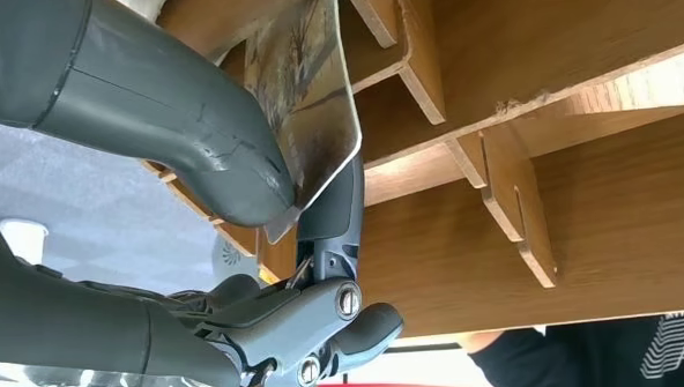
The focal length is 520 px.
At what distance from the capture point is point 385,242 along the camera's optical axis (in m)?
0.255

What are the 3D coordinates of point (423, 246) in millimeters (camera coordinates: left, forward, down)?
(-37, 243, 25)

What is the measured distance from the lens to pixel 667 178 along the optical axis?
196mm

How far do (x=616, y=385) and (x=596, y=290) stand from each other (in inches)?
23.28

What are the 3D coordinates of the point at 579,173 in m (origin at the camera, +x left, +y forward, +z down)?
(-0.094, 0.215, -0.008)

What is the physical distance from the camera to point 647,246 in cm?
19.1

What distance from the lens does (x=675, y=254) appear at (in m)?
0.186

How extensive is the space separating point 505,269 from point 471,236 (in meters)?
0.021

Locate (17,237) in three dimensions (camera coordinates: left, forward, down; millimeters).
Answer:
(1723, 2582, 234)

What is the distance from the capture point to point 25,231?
2.614 metres

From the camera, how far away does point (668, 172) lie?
0.197 metres

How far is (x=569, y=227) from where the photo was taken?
20.9 centimetres

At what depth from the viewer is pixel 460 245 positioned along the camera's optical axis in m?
0.232

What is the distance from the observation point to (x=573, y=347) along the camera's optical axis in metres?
0.711
